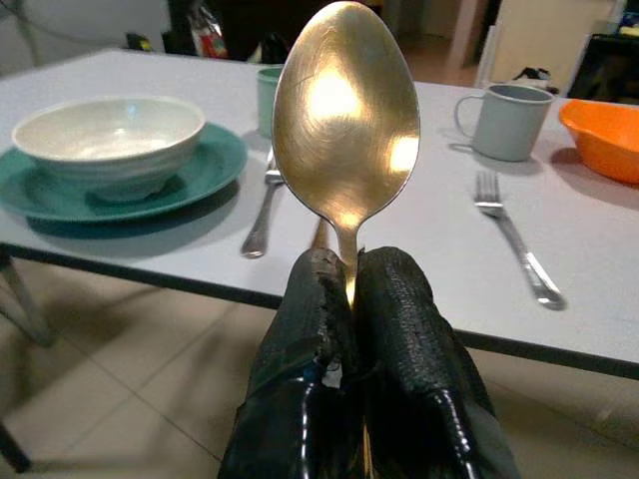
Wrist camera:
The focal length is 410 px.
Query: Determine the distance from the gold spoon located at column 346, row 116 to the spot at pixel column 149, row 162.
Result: Estimated: 250 mm.
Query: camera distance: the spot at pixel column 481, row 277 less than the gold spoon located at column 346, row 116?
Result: no
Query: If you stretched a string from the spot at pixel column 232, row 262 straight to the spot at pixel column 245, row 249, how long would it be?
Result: Looks like 18 mm.
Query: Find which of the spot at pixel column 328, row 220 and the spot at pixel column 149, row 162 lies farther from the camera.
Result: the spot at pixel column 149, row 162
